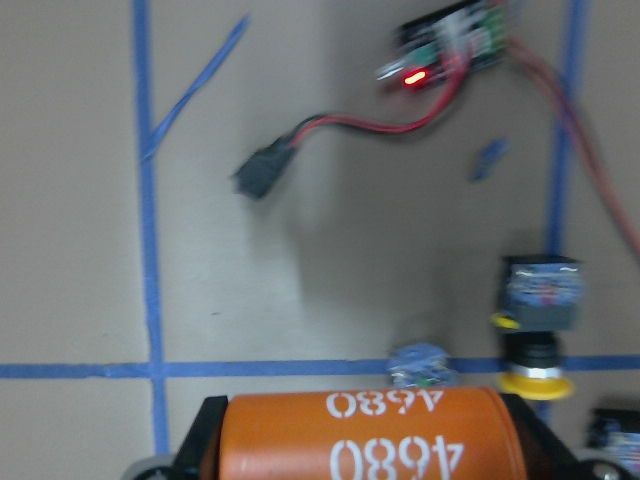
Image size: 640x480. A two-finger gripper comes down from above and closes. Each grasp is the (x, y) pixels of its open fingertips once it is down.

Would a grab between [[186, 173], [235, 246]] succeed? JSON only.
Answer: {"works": false, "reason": "misses"}

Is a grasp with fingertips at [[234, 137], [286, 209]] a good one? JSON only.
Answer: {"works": true}

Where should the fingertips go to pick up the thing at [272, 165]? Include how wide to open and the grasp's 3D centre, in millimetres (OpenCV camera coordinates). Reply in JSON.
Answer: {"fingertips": [[241, 139], [298, 185]], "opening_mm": 42, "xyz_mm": [-30, -46, 266]}

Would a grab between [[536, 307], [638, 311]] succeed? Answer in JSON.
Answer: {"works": false, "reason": "finger_hits_object"}

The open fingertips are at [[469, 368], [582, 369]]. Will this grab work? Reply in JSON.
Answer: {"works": true}

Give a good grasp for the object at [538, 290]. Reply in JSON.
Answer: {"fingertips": [[475, 331], [582, 299]]}

